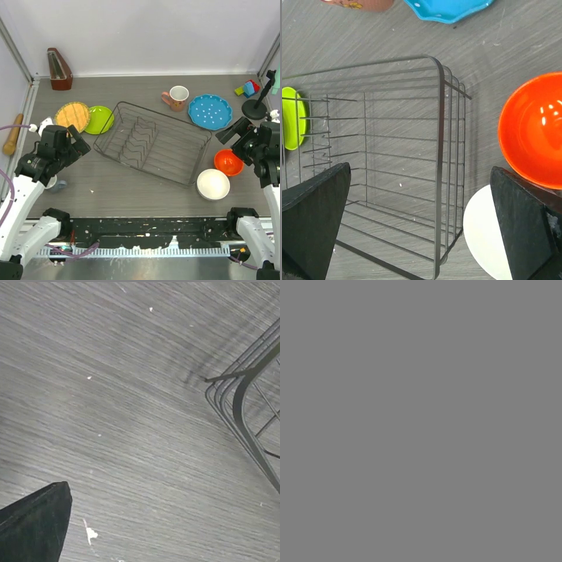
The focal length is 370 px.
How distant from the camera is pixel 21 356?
0.917ft

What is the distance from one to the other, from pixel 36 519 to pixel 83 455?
0.18 metres

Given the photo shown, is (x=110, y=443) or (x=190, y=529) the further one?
(x=190, y=529)

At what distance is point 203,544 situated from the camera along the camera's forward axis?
341mm

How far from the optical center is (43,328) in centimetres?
28.1

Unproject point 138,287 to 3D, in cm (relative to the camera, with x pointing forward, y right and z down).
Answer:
(29.5, -0.1, -10.3)

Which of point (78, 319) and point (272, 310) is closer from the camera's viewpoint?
point (78, 319)

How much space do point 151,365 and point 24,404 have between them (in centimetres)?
10.2

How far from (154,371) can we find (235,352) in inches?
3.04

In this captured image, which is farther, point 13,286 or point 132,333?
point 132,333

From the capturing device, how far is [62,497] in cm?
14.3

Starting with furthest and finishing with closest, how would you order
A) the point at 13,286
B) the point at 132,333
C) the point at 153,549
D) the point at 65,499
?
the point at 153,549, the point at 132,333, the point at 13,286, the point at 65,499

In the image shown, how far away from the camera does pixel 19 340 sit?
278 mm

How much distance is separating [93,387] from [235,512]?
0.18 m

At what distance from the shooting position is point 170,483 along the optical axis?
323 millimetres

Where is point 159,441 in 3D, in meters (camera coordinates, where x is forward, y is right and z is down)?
(0.316, 0.017, 0.017)

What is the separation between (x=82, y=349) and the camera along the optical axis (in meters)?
0.29

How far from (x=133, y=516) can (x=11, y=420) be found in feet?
0.41

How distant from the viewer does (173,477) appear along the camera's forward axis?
323mm

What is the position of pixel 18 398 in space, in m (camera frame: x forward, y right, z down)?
(0.282, -0.087, -0.017)

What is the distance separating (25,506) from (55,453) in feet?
0.59

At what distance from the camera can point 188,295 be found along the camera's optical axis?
0.31 m

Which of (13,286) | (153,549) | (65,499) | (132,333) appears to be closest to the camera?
(65,499)
